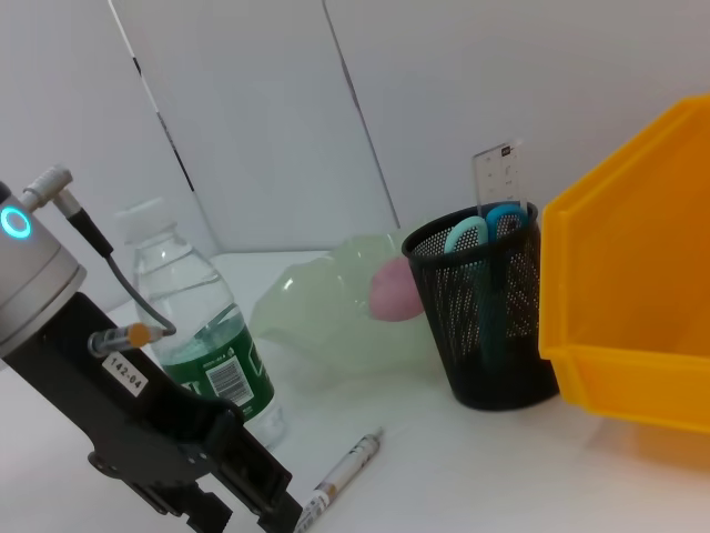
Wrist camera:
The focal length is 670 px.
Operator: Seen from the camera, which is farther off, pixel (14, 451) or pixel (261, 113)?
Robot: pixel (261, 113)
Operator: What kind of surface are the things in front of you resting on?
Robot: They are resting on a smooth white tabletop.
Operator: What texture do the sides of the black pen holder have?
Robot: They have a mesh texture full of small holes.
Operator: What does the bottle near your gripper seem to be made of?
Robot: It seems to be made of clear plastic.
